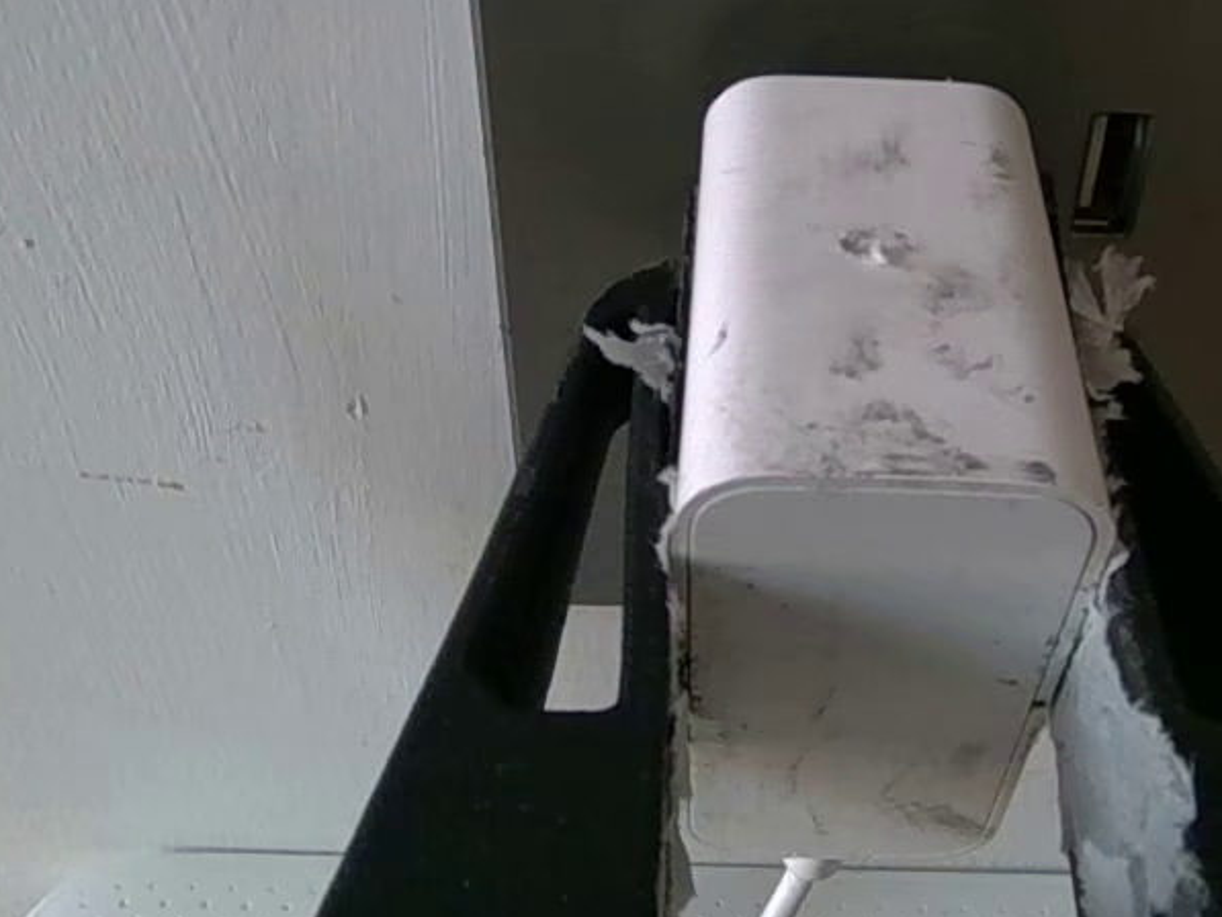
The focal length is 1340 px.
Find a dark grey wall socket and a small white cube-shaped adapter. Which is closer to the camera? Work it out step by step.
Dark grey wall socket: pixel (1190, 9), depth ≈ 11.7 cm
Small white cube-shaped adapter: pixel (889, 535), depth ≈ 8.7 cm
Depths: 8.7 < 11.7
Answer: small white cube-shaped adapter
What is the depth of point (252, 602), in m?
0.169
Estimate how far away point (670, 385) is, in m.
0.109
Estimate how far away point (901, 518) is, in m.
0.086
